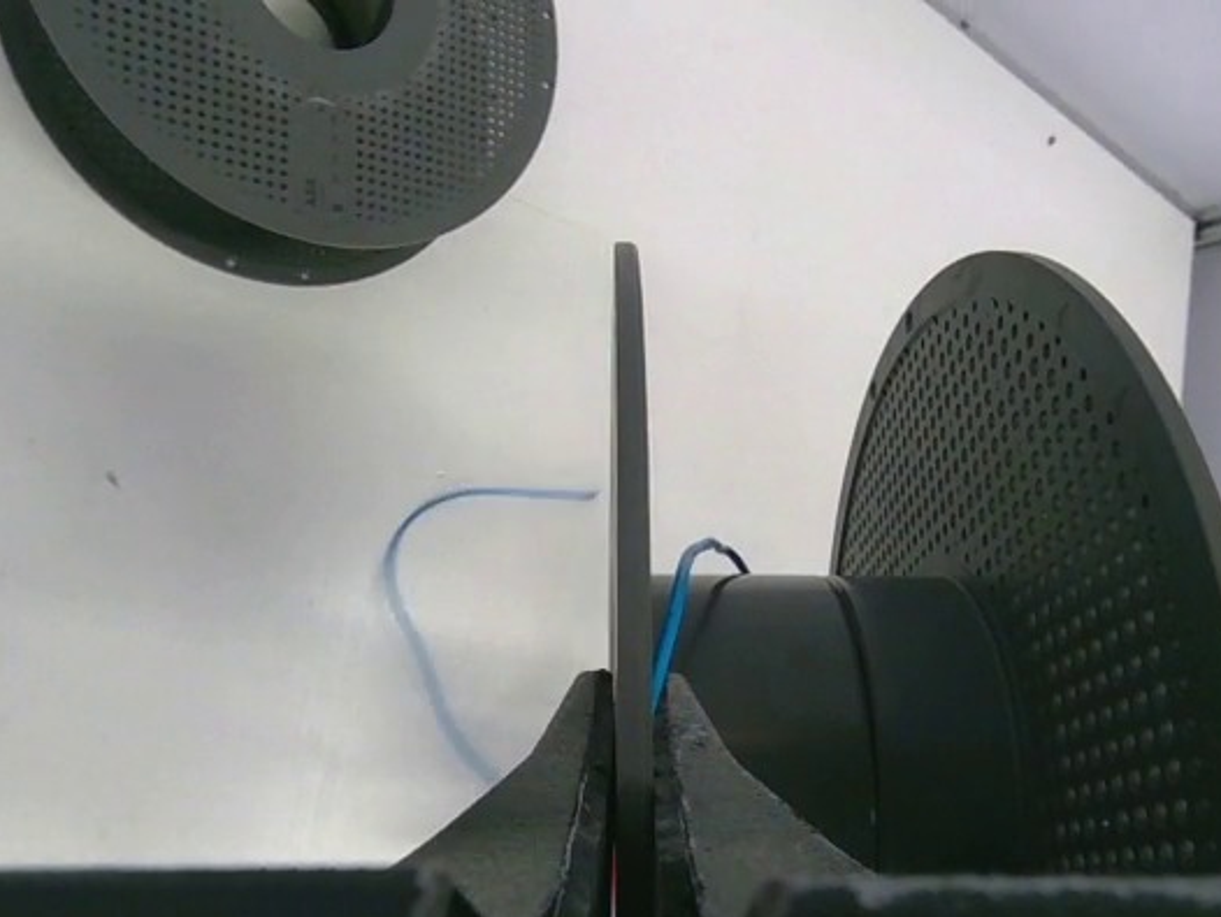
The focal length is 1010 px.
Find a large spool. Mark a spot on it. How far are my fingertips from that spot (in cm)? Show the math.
Where the fingertips would meet: pixel (644, 694), depth ≈ 14.9 cm
Large spool: pixel (302, 138), depth ≈ 35.6 cm
Ahead = object depth - fingertip depth = 35.6 - 14.9 = 20.7 cm
Right of the fingertips ≈ -12.4 cm
Down from the fingertips ≈ -17.2 cm
Straight-line distance = sqrt(ahead^2 + right^2 + down^2) = sqrt(20.7^2 + (-12.4)^2 + (-17.2)^2) = 29.6 cm
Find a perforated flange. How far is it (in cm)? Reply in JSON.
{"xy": [1027, 474], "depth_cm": 17.1}
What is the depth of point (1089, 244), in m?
0.793
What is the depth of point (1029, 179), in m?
0.743
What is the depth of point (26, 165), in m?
0.362
